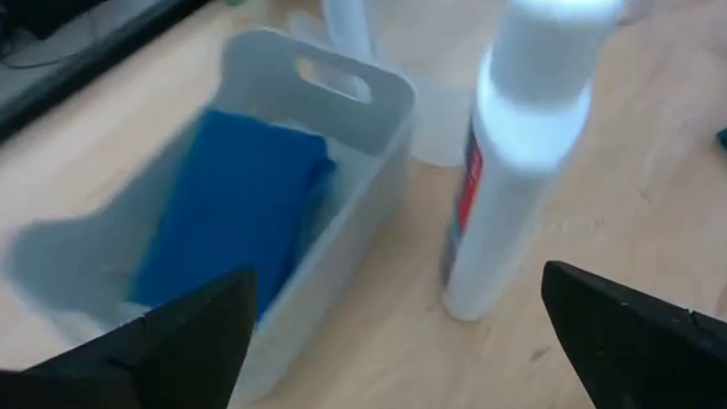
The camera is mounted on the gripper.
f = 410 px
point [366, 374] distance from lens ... 9.3in
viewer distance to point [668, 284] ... 9.9in
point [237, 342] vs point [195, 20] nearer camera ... point [237, 342]
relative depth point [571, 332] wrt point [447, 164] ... -8.2in
